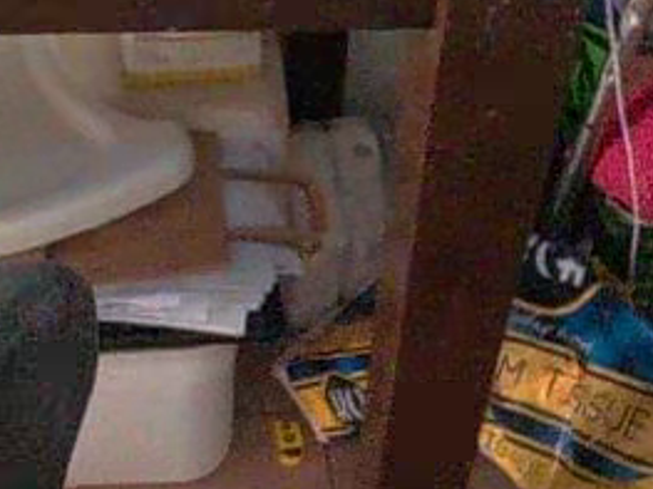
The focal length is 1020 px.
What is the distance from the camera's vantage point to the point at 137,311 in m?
0.806

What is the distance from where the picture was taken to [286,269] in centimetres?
83.2

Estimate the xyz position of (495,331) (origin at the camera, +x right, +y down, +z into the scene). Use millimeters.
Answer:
(89, 46, 533)

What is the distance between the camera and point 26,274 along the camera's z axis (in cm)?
8.9

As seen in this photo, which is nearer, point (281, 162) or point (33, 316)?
point (33, 316)

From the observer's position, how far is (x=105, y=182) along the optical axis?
0.845 metres

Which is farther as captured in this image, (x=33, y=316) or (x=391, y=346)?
(x=391, y=346)

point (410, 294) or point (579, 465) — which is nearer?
point (410, 294)

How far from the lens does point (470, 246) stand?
1.602ft

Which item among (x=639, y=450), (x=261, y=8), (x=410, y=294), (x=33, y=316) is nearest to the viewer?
(x=33, y=316)

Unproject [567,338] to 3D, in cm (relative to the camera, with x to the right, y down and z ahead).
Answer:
(19.5, 7.6, 81.5)

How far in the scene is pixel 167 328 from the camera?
32.67 inches

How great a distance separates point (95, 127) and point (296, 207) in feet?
0.615

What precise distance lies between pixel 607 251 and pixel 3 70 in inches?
22.93

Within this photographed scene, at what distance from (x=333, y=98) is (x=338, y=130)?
11.2 centimetres

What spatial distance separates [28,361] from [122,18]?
0.331 m

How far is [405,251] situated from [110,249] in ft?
1.294

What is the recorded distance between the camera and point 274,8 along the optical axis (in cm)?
39.7

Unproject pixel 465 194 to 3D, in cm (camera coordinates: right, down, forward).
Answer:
(6.4, -2.3, 46.4)

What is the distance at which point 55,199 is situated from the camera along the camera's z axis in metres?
0.829

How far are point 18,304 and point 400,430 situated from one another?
1.724ft

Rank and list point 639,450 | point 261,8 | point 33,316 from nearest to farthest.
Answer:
point 33,316, point 261,8, point 639,450

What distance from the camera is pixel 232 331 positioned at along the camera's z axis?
2.676ft
